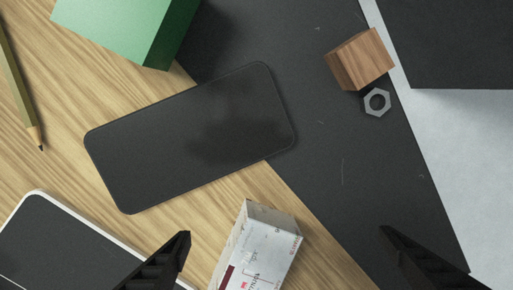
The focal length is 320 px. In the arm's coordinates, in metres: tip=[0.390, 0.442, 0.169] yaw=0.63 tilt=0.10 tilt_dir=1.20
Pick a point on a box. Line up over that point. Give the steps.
Box: pixel (257, 249)
Spot straight below the gripper: (262, 176)
Gap right in the picture ~ -0.009 m
Gap up in the picture ~ -0.039 m
Picture right, in the arm's axes = (cos(yaw), sin(yaw)) = (cos(0.63), sin(0.63)) = (0.808, 0.589)
Picture up, in the arm's axes = (-sin(yaw), cos(yaw)) = (-0.589, 0.808)
Move = gap right * picture right + gap up * picture up = -0.009 * (0.808, 0.589) + (-0.039) * (-0.589, 0.808) = (0.016, -0.037) m
New position = tip + move = (0.390, 0.442) + (0.016, -0.037) = (0.406, 0.405) m
Distance to move = sqrt(0.016**2 + (-0.037)**2) = 0.040 m
Lined up already (within 0.02 m)? 0.040 >= 0.02, so no
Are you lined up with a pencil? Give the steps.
Pencil: pixel (19, 90)
Spot straight below the gripper: (262, 176)
Gap right in the picture ~ -0.162 m
Gap up in the picture ~ 0.070 m
Picture right, in the arm's axes = (cos(yaw), sin(yaw)) = (cos(0.63), sin(0.63)) = (0.808, 0.589)
Picture up, in the arm's axes = (-sin(yaw), cos(yaw)) = (-0.589, 0.808)
Move = gap right * picture right + gap up * picture up = -0.162 * (0.808, 0.589) + 0.070 * (-0.589, 0.808) = (-0.172, -0.039) m
New position = tip + move = (0.390, 0.442) + (-0.172, -0.039) = (0.218, 0.403) m
Distance to move = sqrt((-0.172)**2 + (-0.039)**2) = 0.176 m
Lined up (within 0.02 m)? 0.176 >= 0.02, so no
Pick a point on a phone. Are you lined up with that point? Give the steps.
Phone: pixel (191, 138)
Spot straight below the gripper: (262, 176)
Gap right in the picture ~ -0.051 m
Gap up in the picture ~ 0.034 m
Picture right, in the arm's axes = (cos(yaw), sin(yaw)) = (cos(0.63), sin(0.63)) = (0.808, 0.589)
Picture up, in the arm's axes = (-sin(yaw), cos(yaw)) = (-0.589, 0.808)
Move = gap right * picture right + gap up * picture up = -0.051 * (0.808, 0.589) + 0.034 * (-0.589, 0.808) = (-0.061, -0.003) m
New position = tip + move = (0.390, 0.442) + (-0.061, -0.003) = (0.329, 0.439) m
Distance to move = sqrt((-0.061)**2 + (-0.003)**2) = 0.061 m
Lined up (within 0.02 m)? 0.061 >= 0.02, so no
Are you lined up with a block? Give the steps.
Block: pixel (130, 26)
Spot straight below the gripper: (262, 176)
Gap right in the picture ~ -0.069 m
Gap up in the picture ~ 0.099 m
Picture right, in the arm's axes = (cos(yaw), sin(yaw)) = (cos(0.63), sin(0.63)) = (0.808, 0.589)
Picture up, in the arm's axes = (-sin(yaw), cos(yaw)) = (-0.589, 0.808)
Move = gap right * picture right + gap up * picture up = -0.069 * (0.808, 0.589) + 0.099 * (-0.589, 0.808) = (-0.114, 0.039) m
New position = tip + move = (0.390, 0.442) + (-0.114, 0.039) = (0.276, 0.481) m
Distance to move = sqrt((-0.114)**2 + 0.039**2) = 0.120 m
Lined up (within 0.02 m)? 0.120 >= 0.02, so no
